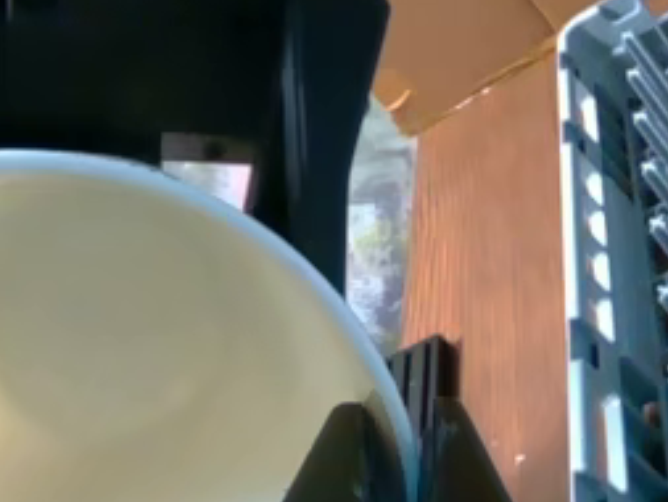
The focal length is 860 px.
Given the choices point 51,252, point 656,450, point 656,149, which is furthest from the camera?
point 656,149

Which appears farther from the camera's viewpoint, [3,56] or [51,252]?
[3,56]

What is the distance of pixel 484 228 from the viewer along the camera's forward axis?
778mm

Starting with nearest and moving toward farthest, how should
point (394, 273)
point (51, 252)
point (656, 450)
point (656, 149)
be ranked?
point (51, 252), point (656, 450), point (656, 149), point (394, 273)

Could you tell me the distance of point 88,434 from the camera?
0.437 ft

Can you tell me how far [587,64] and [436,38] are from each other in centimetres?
27.4

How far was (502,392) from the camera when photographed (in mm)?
636

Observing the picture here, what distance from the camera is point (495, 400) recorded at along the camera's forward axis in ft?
2.088

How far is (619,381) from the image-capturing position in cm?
48.2

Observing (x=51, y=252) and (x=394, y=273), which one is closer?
(x=51, y=252)

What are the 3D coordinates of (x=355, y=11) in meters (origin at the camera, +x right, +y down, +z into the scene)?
(0.004, -0.045, 0.158)

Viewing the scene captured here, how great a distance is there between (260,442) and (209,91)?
74mm

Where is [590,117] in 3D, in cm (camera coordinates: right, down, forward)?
(19.3, -10.0, 62.6)

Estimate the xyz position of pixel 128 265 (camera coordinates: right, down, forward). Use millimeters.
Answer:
(-28, 2, 120)

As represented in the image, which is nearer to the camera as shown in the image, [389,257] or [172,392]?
[172,392]

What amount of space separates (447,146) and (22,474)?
820 mm

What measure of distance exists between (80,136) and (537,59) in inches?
31.68

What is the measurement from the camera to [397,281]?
0.915 m

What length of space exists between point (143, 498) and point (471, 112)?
0.839 meters

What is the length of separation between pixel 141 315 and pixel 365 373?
0.040m

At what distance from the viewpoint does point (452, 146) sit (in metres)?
0.912

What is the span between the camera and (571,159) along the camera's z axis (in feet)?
1.899

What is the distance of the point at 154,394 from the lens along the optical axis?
0.428 ft
